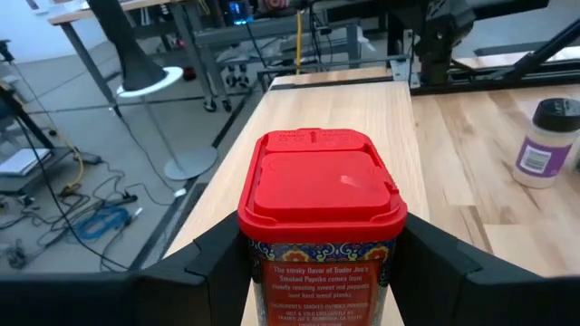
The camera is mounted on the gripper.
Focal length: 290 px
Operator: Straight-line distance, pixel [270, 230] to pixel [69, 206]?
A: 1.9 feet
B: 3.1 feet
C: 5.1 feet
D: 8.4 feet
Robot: D
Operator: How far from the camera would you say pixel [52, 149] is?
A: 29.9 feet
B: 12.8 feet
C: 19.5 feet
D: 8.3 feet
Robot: D
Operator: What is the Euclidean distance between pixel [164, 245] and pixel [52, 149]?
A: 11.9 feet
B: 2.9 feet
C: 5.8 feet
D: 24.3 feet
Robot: C
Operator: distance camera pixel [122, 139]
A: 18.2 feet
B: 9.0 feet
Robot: B
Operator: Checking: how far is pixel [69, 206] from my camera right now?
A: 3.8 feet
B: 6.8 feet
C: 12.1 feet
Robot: B
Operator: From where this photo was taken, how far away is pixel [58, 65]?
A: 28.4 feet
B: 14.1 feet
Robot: B
